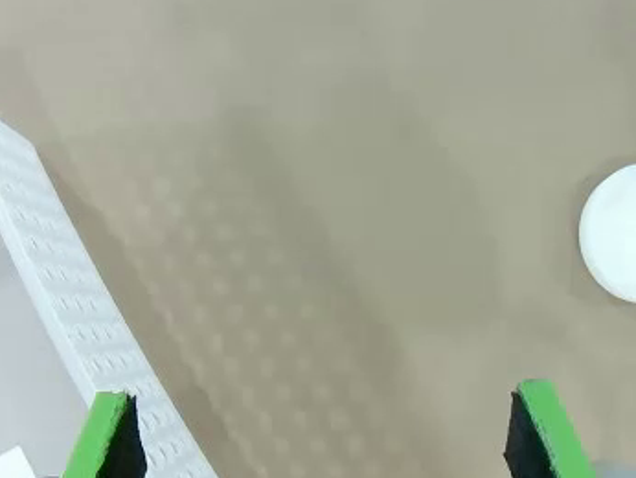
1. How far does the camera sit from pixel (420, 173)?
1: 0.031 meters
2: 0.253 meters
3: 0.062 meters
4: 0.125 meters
2: 0.253 meters
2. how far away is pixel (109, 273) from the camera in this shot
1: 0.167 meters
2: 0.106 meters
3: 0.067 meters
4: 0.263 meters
4: 0.263 meters
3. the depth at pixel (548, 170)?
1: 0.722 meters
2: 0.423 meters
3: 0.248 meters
3: 0.248 meters
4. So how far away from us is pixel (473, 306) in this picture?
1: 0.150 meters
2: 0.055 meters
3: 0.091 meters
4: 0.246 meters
4: 0.246 meters
